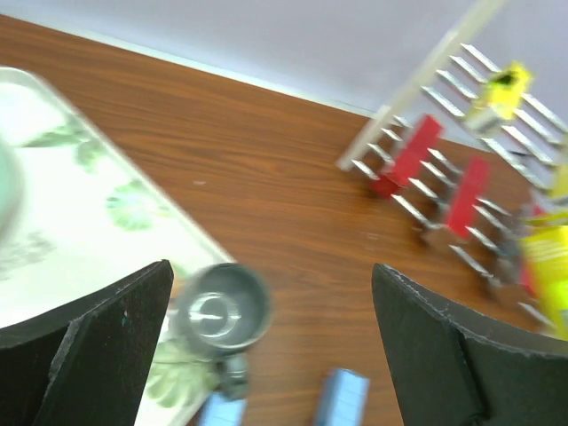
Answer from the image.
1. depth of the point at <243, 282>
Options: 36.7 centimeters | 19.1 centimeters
36.7 centimeters
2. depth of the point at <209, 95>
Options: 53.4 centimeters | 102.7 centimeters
53.4 centimeters
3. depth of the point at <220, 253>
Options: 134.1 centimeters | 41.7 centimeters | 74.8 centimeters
41.7 centimeters
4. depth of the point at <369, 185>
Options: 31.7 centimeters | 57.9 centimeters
57.9 centimeters
